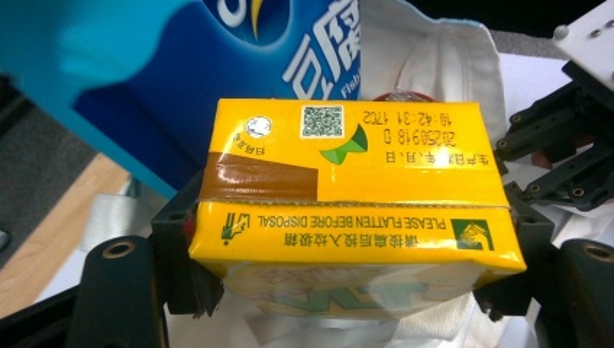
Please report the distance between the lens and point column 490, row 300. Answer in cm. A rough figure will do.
8 cm
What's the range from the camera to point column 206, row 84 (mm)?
109 mm
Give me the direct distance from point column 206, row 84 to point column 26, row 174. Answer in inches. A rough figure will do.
60 in
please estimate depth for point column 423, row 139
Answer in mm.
76 mm
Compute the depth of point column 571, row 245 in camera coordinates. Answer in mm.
66 mm
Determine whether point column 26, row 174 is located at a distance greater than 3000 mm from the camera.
no
